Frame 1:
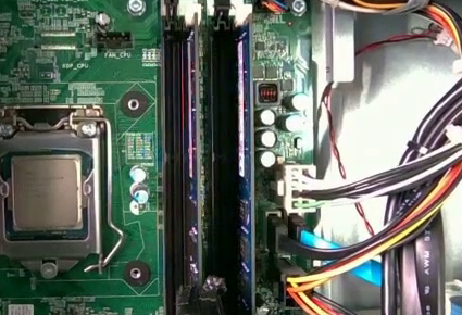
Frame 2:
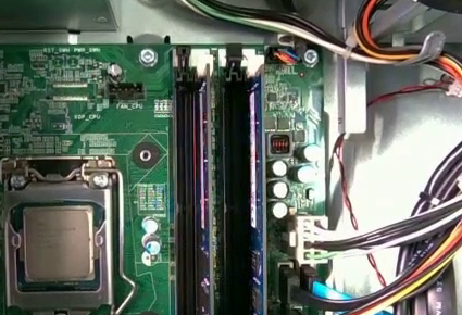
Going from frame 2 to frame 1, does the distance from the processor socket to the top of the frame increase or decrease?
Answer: Decrease.
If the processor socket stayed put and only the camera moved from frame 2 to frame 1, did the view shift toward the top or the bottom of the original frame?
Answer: The bottom.
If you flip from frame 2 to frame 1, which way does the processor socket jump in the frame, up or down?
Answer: Up.
